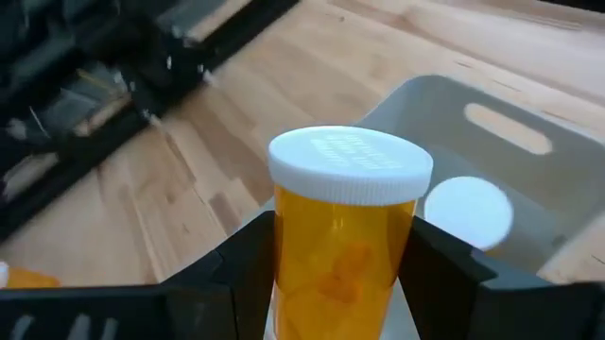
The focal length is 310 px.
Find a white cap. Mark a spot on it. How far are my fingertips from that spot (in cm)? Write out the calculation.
Where the fingertips would meet: pixel (339, 223), depth ≈ 10.9 cm
White cap: pixel (352, 165), depth ≈ 7.7 cm
Ahead = object depth - fingertip depth = 7.7 - 10.9 = -3.2 cm
Right of the fingertips ≈ 0.0 cm
Down from the fingertips ≈ -2.0 cm
Distance = √(ahead² + right² + down²) = √((-3.2)² + 0.0² + (-2.0)²) = 3.8 cm
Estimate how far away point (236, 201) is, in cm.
33.4
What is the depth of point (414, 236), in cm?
8.5
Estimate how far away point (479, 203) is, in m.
0.176
